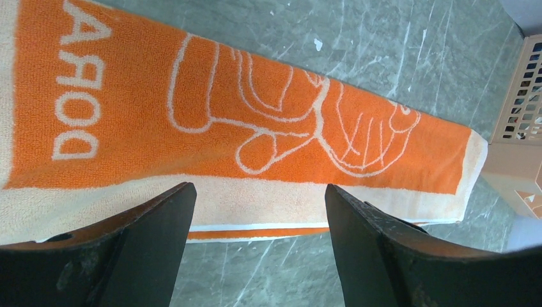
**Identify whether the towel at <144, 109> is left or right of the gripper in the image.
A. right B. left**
B

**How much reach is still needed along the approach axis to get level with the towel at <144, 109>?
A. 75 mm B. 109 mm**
A

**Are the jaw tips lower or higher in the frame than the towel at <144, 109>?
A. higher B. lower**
B

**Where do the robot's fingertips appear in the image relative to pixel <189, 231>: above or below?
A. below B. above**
B

